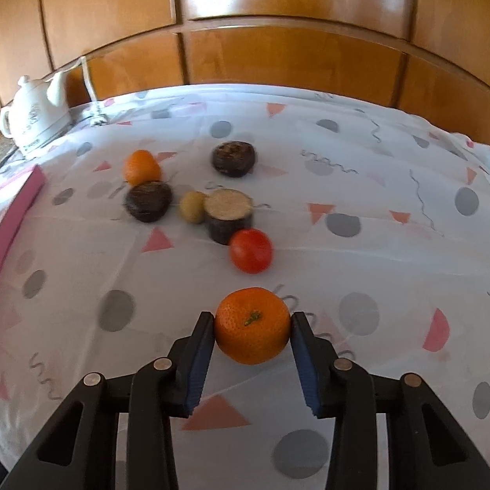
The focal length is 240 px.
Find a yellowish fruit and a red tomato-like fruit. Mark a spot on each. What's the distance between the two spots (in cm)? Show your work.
Yellowish fruit: at (192, 204), depth ≈ 17.8 cm
Red tomato-like fruit: at (249, 246), depth ≈ 15.1 cm
Gap across the image ≈ 5.5 cm
Depth gap = 17.8 - 15.1 = 2.7 cm
Straight-line distance = √(gap across the image² + depth gap²) = √(5.5² + 2.7²) = 6.1 cm
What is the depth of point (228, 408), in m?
0.108
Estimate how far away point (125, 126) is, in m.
0.278
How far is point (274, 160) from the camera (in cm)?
24.5
